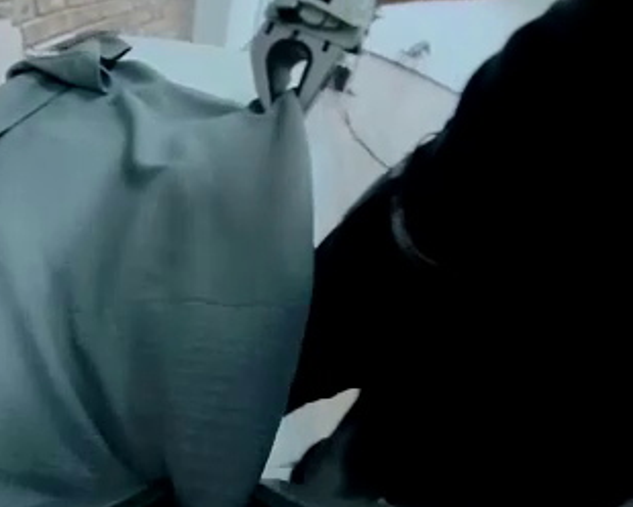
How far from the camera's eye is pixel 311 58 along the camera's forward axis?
33.7 centimetres

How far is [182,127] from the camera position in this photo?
0.817 ft

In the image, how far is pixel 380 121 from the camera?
2.669 m

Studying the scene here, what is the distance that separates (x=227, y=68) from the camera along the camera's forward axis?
54.8 centimetres

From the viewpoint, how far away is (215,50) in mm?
638

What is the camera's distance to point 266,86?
0.345 metres

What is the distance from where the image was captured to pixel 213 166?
0.709 feet

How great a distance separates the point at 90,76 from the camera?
0.821 feet

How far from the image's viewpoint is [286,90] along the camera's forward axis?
358 millimetres
